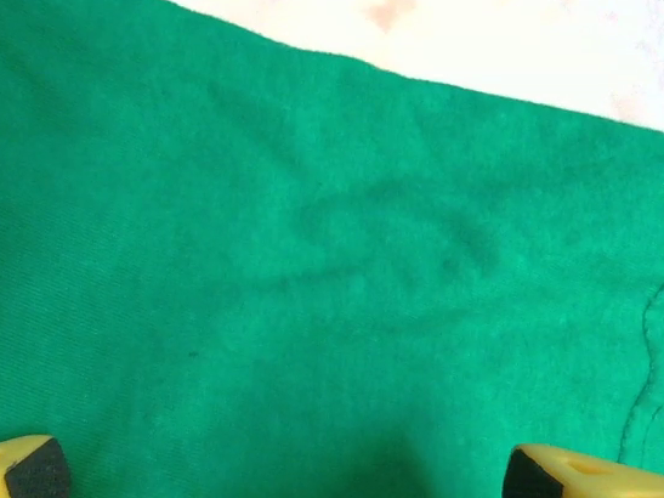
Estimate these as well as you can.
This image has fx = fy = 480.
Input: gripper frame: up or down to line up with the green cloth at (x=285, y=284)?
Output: Up.
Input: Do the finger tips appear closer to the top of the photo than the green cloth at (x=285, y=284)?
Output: Nope.
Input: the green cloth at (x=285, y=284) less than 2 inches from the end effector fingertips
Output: Yep.
